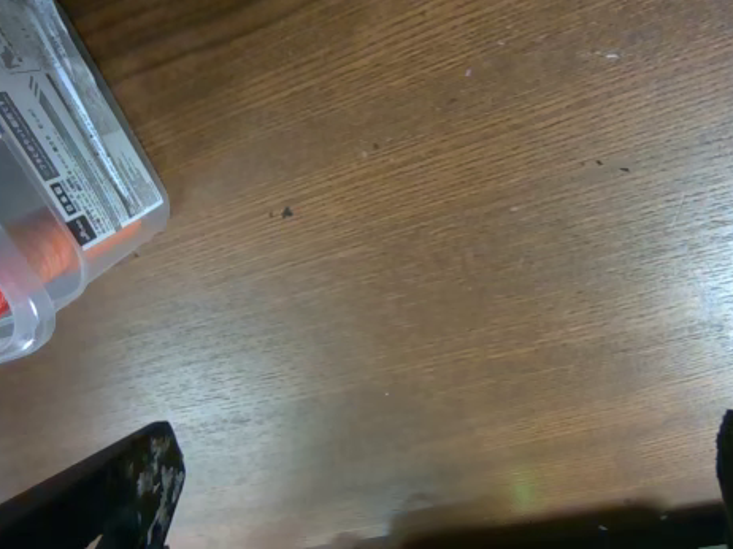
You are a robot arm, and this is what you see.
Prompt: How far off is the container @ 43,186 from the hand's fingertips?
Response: Estimated at 17.0cm.

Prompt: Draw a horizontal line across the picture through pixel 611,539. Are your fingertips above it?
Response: Yes.

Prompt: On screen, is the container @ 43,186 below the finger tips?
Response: No.

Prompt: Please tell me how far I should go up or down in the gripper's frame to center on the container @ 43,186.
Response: Move the gripper 2.1cm up.

